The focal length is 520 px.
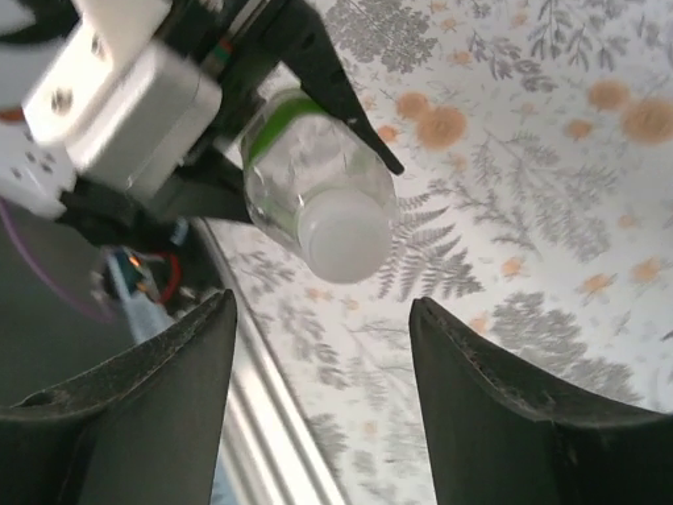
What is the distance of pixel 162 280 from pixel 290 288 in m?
0.156

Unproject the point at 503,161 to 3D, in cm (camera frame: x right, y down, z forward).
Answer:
(14.8, -8.1, 45.8)

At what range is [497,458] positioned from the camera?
0.074 m

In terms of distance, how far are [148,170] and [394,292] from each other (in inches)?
13.18

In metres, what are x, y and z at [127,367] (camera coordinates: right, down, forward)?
(-0.037, 0.020, 0.091)

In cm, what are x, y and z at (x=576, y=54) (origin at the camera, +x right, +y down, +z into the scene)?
(21.6, -17.8, 46.2)

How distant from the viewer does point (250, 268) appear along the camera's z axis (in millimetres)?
533

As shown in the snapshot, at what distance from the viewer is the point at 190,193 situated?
0.675ft

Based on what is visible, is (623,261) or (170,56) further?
(623,261)

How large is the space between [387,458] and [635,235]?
0.853 feet

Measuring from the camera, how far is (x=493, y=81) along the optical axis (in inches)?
19.17

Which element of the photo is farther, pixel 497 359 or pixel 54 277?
pixel 54 277

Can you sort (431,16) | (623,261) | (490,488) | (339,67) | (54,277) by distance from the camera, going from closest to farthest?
(490,488) < (339,67) < (623,261) < (431,16) < (54,277)

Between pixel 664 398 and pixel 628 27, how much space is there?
314mm

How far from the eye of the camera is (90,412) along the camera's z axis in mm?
65

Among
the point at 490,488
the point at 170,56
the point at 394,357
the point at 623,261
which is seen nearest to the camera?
the point at 490,488

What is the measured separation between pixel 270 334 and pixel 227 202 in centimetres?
28.6

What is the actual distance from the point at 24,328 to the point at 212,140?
548 mm

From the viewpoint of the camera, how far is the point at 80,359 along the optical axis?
58.9 cm

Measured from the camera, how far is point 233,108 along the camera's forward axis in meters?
0.227

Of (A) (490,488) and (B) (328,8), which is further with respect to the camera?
(B) (328,8)

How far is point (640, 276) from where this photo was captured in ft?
1.271

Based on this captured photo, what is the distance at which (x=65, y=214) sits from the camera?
1.469 ft
